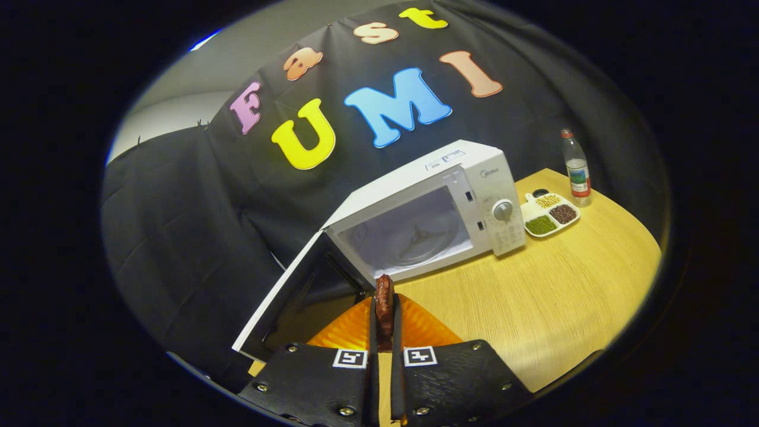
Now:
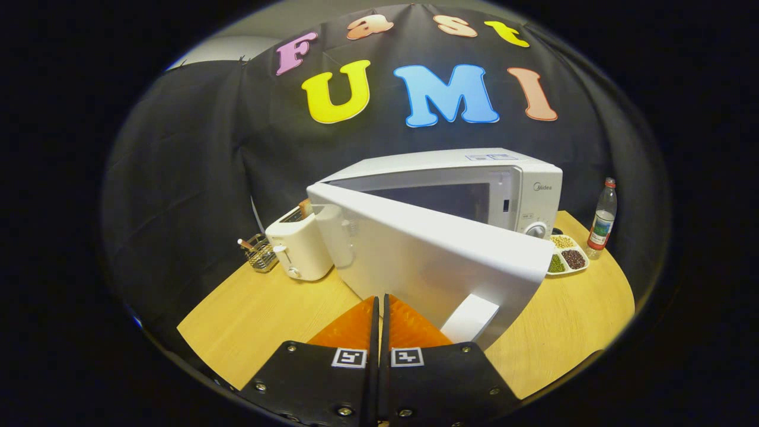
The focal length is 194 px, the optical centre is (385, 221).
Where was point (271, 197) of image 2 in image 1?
[289, 246]
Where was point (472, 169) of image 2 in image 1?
[429, 180]
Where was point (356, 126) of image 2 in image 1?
[335, 163]
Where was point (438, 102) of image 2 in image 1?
[393, 117]
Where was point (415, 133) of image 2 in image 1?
[387, 152]
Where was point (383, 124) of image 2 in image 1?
[357, 153]
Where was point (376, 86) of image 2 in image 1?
[335, 121]
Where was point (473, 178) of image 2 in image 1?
[433, 186]
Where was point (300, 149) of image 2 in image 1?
[297, 196]
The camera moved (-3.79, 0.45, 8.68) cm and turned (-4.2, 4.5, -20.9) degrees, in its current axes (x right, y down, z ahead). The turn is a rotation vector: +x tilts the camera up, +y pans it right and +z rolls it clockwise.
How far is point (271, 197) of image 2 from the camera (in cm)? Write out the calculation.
Same point in image 1: (289, 246)
Lens distortion: too large to triangulate
Depth ≈ 84.2 cm
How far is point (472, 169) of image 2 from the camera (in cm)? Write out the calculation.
Same point in image 1: (429, 180)
Lens distortion: too large to triangulate
Depth ≈ 23.4 cm
